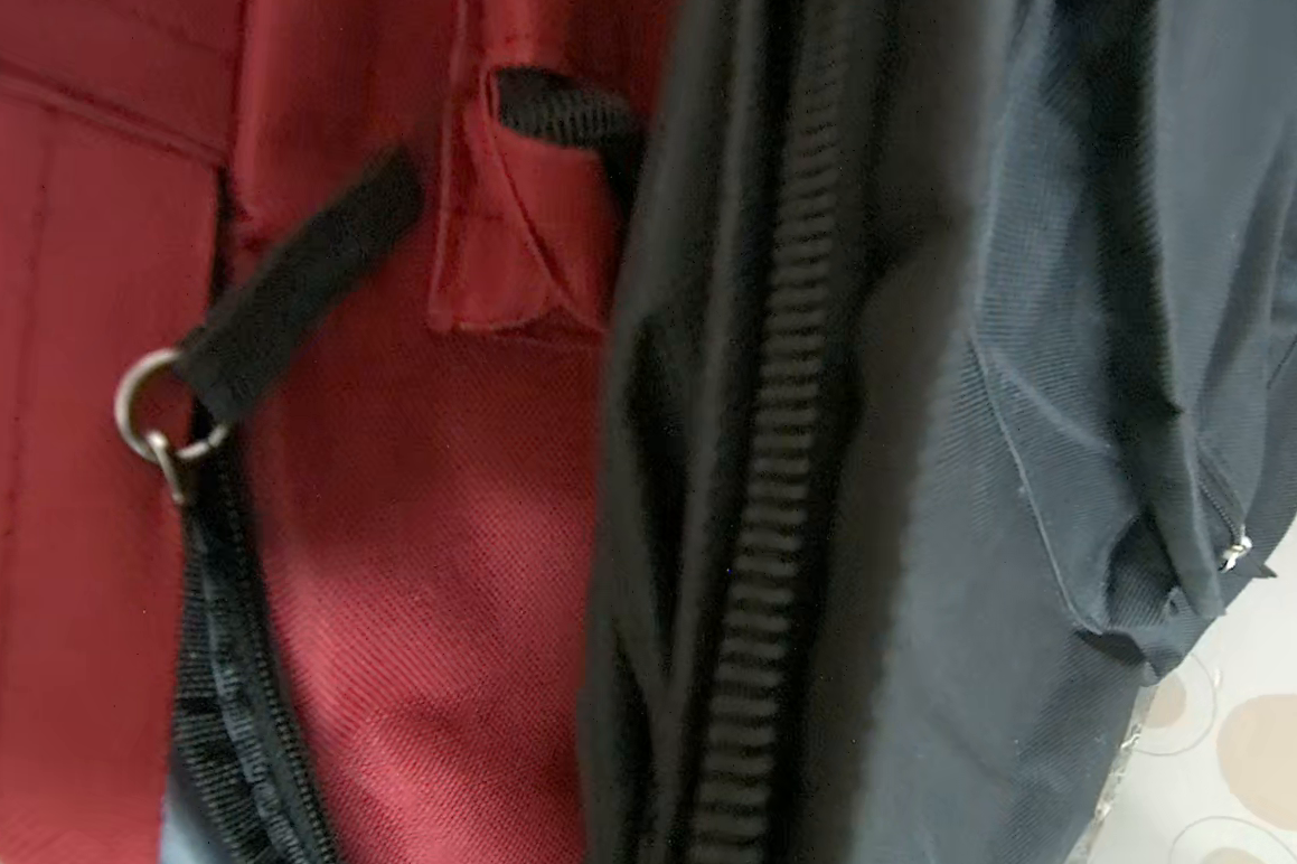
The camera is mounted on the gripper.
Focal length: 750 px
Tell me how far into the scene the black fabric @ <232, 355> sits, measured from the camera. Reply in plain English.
The black fabric @ <232, 355> appears at a camera distance of 9.1 centimetres.
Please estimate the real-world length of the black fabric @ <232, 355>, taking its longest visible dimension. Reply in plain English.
Along its longest axis, the black fabric @ <232, 355> measures 4.2 centimetres.
